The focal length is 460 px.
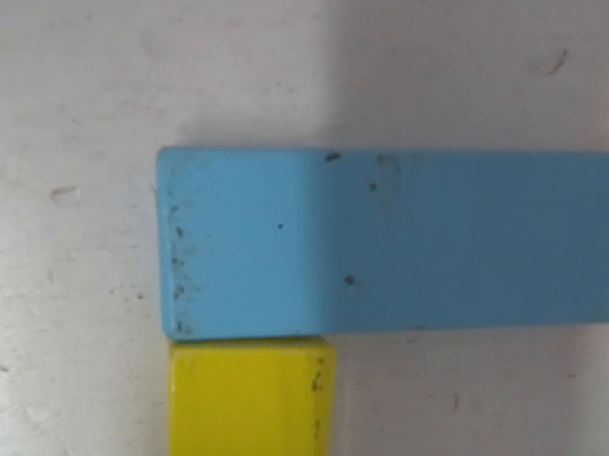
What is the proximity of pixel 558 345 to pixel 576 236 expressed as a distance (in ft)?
0.096

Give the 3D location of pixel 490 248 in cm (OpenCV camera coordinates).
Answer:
(3.0, 0.4, 8.8)

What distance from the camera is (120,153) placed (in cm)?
7.9

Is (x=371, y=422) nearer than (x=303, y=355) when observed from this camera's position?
No

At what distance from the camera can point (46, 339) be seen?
0.075 m

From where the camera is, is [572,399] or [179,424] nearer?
[179,424]

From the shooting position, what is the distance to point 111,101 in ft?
0.257

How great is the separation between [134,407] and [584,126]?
102 millimetres

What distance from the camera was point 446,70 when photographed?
9.9 centimetres

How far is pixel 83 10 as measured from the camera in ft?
0.251

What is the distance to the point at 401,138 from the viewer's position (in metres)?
0.097

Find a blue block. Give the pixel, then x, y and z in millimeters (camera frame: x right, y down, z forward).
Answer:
(399, 239), at (15, 2, 82)

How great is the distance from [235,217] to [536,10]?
0.070 meters

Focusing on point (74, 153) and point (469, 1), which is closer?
point (74, 153)

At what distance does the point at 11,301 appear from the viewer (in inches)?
2.88

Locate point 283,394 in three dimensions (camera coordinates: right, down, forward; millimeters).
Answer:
(-3, 24, 70)

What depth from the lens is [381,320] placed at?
0.267 feet
